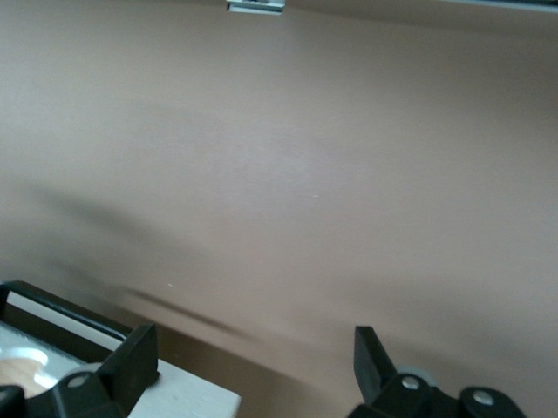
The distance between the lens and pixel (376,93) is 37.1 cm.
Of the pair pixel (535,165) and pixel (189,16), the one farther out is pixel (189,16).
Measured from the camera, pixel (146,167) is 45.0 cm away.
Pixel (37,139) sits 50.4 cm from the camera.
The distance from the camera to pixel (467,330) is 34.0 cm.
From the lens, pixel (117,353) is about 12.2 cm away.
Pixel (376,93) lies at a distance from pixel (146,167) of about 30.5 cm.
